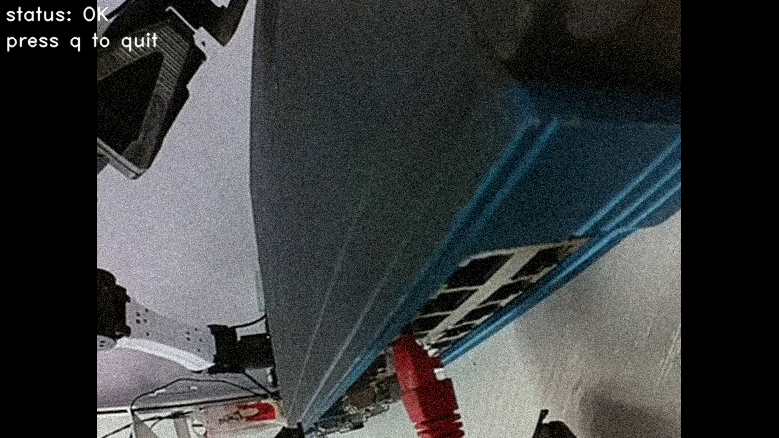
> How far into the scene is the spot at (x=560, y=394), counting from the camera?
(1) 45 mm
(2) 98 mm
2
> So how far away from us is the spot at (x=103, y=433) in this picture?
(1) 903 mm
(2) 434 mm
1
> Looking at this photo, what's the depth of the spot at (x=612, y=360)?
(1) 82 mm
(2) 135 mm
1
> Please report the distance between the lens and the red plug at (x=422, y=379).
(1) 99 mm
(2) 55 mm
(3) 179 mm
1
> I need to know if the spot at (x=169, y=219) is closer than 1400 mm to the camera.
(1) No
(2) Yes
2
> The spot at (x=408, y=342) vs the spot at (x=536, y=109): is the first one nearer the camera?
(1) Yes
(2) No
2
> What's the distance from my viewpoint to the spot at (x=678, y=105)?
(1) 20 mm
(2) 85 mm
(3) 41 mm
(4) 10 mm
3
